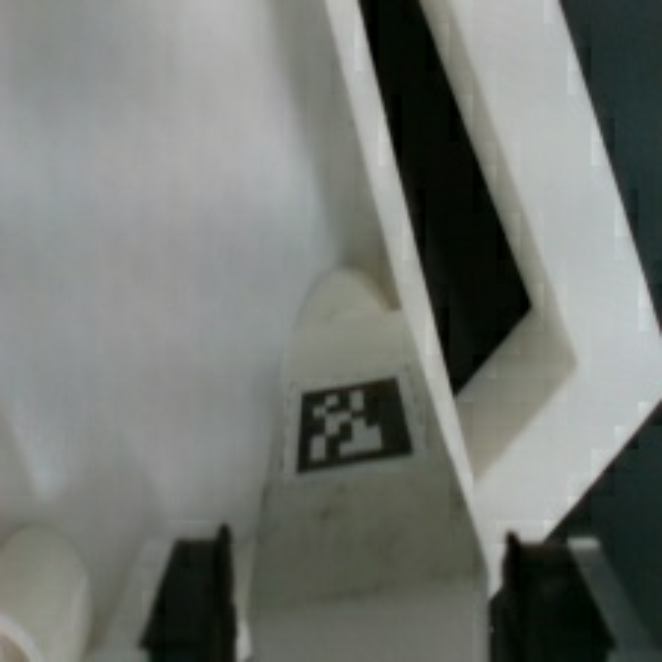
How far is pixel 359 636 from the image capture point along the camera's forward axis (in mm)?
65

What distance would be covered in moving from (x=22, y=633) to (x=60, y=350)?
0.047 metres

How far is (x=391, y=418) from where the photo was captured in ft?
0.298

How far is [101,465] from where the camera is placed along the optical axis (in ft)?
0.496

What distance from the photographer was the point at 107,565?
157 millimetres

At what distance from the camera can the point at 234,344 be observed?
0.145m

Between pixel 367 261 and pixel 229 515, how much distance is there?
0.218 ft

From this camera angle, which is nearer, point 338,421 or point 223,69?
point 338,421

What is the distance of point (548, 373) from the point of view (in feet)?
0.425

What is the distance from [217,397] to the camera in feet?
0.486

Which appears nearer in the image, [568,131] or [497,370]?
[568,131]

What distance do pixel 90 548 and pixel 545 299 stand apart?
0.490 ft

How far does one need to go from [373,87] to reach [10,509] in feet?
0.458

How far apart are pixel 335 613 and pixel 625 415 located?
0.100m

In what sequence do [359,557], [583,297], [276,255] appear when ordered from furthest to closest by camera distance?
1. [276,255]
2. [583,297]
3. [359,557]

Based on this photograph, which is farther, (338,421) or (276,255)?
(276,255)

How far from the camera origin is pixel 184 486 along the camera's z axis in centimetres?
15.3

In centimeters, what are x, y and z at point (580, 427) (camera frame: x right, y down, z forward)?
(6.6, 1.5, 12.6)

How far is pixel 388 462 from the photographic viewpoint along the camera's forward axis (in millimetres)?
82

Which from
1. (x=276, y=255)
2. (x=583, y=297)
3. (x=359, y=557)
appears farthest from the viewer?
(x=276, y=255)

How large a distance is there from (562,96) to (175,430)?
12.2cm

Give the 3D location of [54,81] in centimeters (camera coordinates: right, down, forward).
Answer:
(-7.9, -3.9, 13.1)

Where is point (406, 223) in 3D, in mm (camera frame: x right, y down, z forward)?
(17, -14, 114)
